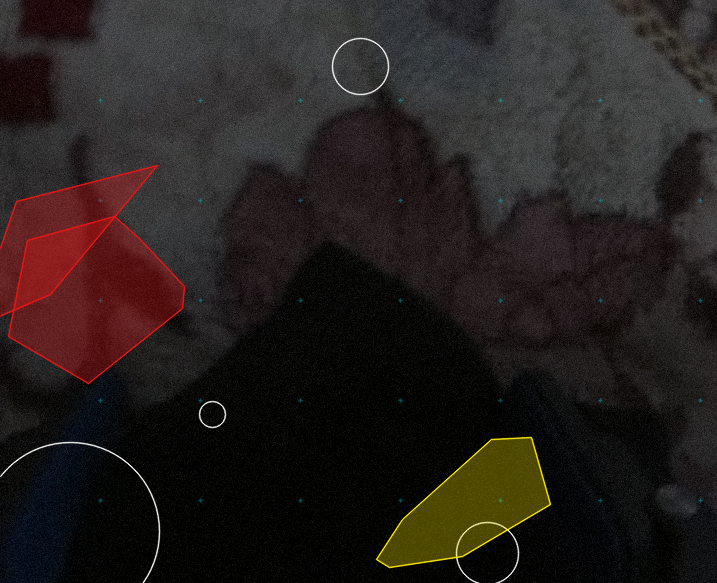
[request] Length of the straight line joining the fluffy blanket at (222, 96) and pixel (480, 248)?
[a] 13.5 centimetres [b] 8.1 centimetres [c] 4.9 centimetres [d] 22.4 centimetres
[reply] [b]
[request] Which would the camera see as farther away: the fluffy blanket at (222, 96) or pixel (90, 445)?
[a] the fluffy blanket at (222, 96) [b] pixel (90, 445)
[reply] [a]
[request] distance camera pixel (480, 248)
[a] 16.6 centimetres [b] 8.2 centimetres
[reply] [a]
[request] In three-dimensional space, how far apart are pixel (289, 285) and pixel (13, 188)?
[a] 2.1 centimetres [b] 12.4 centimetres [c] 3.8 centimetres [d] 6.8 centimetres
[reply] [d]
